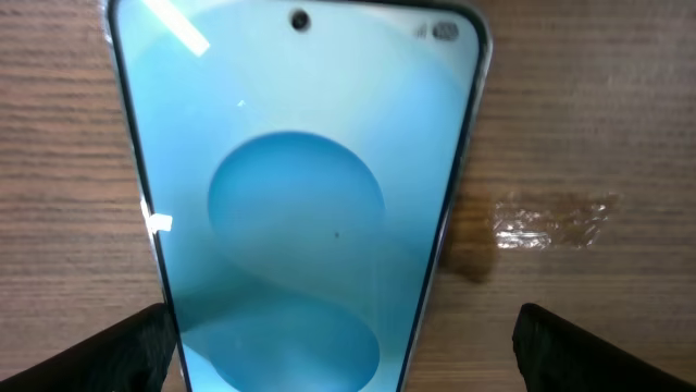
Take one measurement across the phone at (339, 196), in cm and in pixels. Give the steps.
Real size ≈ 7.6 cm
Opposite edges: (143, 196), (451, 196)
Size in the image = 451 - 143 = 308 px
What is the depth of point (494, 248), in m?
0.100
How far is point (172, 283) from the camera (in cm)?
9.5
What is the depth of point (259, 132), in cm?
7.7
